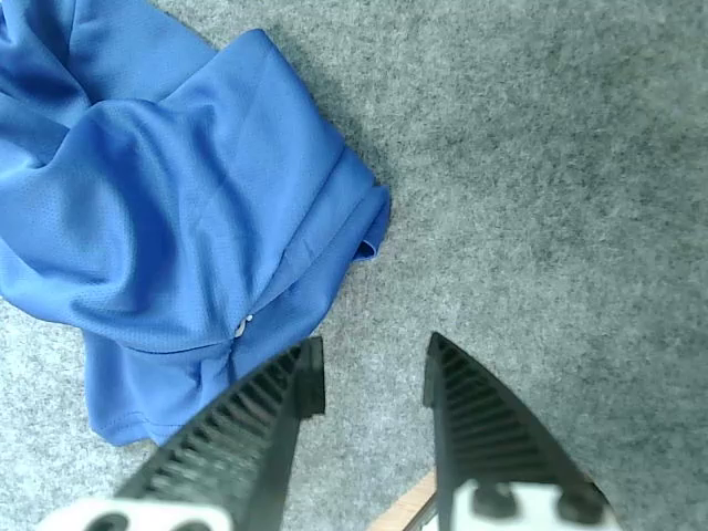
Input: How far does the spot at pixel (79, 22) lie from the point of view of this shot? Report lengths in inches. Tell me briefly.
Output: Estimated at 8.7 inches.
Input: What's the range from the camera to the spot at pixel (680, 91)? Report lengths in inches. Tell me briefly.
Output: I'd say 8.2 inches.
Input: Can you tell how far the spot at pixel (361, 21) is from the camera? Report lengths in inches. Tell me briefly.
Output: It's roughly 8.5 inches from the lens.
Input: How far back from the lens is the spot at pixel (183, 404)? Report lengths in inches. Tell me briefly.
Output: Approximately 8.4 inches.
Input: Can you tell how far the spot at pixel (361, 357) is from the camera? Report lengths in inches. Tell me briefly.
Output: The spot at pixel (361, 357) sits about 9.6 inches away.
